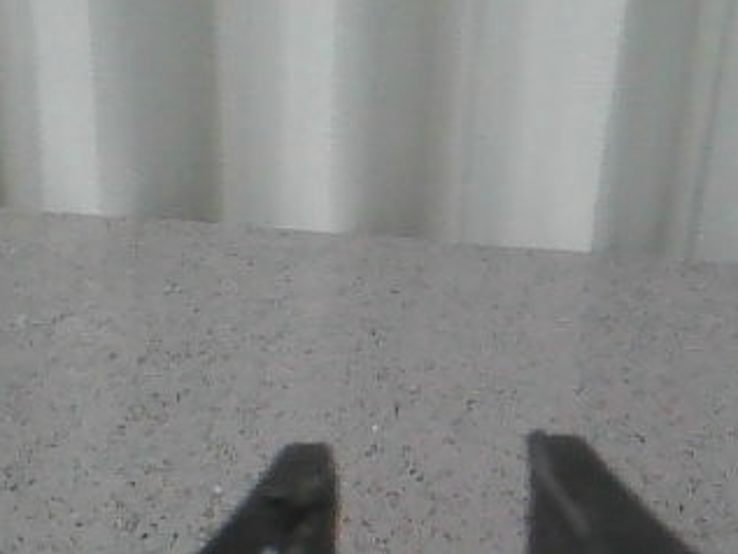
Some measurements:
depth order point (36,517) vs point (545,208) - farther = point (545,208)
depth of point (487,320) (mm) = 594
d(point (87,501), point (36,517)) (mm) = 19
point (413,264)–point (487,320) distance (mm) = 77
camera proximity point (266,462) vs point (413,264) = point (266,462)
